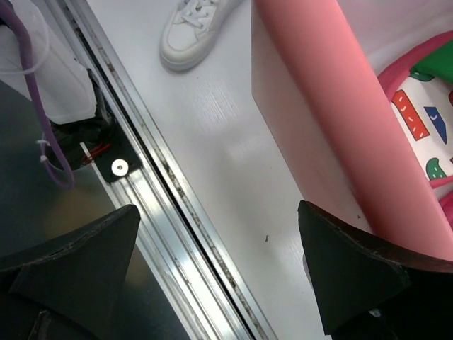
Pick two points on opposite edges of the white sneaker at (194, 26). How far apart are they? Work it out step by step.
Physical size ≈ 8.3 cm
Opposite edges: (172, 13), (215, 40)
Size in the image = sqrt((215 - 172)^2 + (40 - 13)^2) = 51 px
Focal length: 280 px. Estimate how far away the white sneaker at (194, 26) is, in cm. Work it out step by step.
Distance from the camera = focal length * physical size / size in the image = 280 * 8.3 / 51 = 45.6 cm
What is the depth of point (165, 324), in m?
0.479
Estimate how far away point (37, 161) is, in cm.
48.5
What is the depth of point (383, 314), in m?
0.069
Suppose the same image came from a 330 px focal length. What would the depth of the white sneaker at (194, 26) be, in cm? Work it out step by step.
Distance from the camera = focal length * physical size / size in the image = 330 * 8.3 / 51 = 53.7 cm
